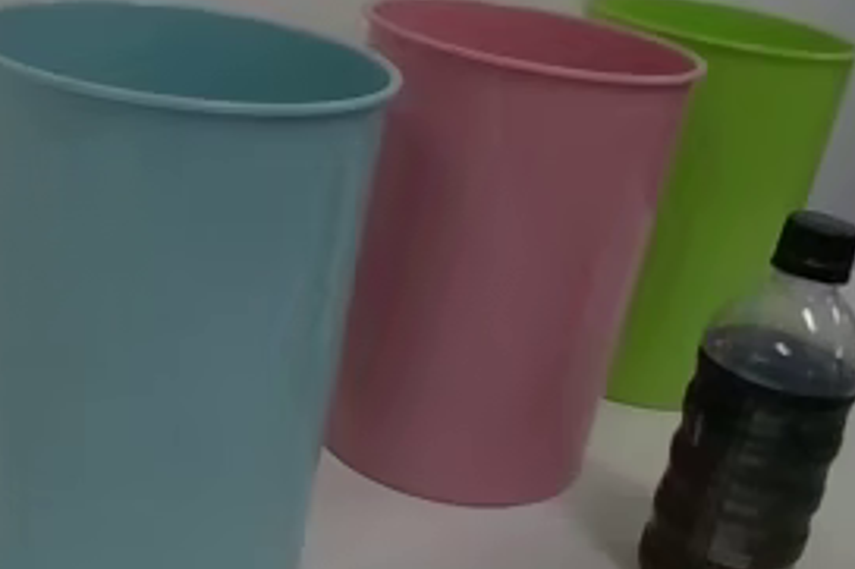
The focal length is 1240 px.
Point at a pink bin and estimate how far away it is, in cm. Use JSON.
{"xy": [510, 209], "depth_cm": 50.4}
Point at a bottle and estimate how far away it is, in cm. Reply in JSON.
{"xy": [762, 419], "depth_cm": 47.0}
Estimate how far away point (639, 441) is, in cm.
66.3
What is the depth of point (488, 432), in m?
0.55
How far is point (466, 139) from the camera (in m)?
0.49
